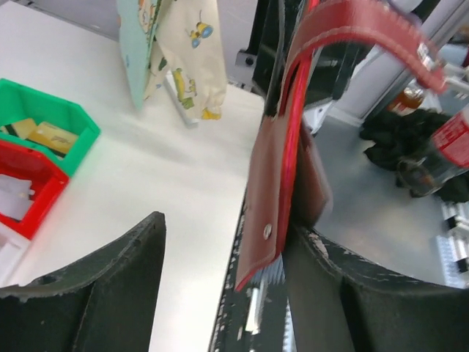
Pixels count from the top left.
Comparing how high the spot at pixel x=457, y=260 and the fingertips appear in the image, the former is lower.
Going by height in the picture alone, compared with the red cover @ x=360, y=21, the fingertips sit lower.
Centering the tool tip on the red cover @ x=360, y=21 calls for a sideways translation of 4.1 centimeters right.
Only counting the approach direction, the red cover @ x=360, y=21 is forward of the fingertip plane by 1.1 centimeters.
